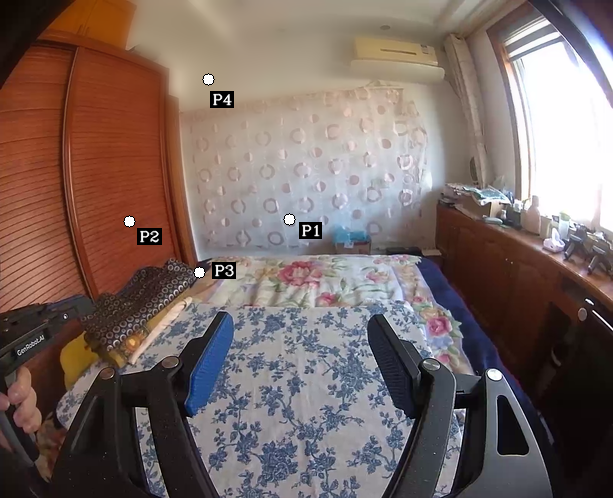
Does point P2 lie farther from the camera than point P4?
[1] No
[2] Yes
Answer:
1
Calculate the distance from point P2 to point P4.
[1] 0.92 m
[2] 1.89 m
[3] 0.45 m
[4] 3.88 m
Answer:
2
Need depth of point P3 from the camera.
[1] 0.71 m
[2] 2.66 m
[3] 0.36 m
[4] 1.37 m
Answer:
4
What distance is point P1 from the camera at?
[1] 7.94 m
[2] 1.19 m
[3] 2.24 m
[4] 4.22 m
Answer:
3
